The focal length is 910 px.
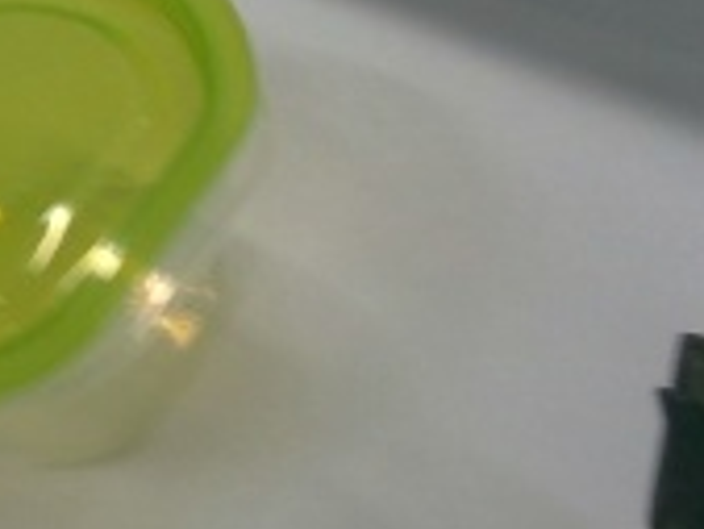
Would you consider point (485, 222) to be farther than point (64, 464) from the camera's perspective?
Yes

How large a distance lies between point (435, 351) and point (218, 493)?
0.166 ft

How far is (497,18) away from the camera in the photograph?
0.227m

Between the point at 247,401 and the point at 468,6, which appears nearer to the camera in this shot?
the point at 247,401

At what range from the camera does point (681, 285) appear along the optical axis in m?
0.184

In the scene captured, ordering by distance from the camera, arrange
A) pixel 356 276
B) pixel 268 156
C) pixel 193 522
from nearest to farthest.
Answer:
pixel 193 522
pixel 356 276
pixel 268 156

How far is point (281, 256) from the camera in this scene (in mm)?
198

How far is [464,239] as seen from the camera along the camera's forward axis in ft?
0.640

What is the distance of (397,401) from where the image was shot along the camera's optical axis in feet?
0.580

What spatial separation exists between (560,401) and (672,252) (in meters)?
0.039

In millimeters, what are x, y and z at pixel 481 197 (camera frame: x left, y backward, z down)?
(-26, -201, -14)

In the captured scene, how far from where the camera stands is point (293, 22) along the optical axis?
0.776 feet

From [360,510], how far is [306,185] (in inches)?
3.01

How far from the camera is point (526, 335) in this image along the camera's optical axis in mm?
182

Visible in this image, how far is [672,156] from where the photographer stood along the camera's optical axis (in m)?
0.200

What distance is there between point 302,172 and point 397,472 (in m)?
0.075

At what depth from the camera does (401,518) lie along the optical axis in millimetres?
164

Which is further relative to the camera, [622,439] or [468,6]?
[468,6]

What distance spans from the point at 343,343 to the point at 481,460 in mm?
36

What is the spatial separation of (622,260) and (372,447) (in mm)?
62

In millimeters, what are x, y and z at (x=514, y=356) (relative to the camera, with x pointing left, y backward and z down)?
(-30, -180, 18)

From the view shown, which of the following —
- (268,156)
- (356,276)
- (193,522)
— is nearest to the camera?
(193,522)

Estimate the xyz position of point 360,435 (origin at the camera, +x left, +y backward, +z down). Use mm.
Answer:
(-1, -174, 33)
